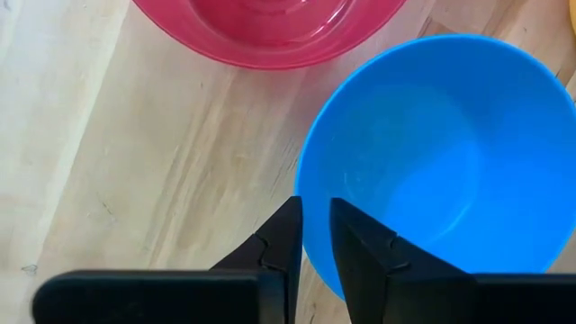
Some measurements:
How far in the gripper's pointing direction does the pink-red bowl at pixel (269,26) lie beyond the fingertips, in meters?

0.068 m

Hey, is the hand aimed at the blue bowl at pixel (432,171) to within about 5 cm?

no

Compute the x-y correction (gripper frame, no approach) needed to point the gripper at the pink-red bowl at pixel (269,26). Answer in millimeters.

left: 21 mm; up: 71 mm

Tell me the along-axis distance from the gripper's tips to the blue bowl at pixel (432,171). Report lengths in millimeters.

52 mm

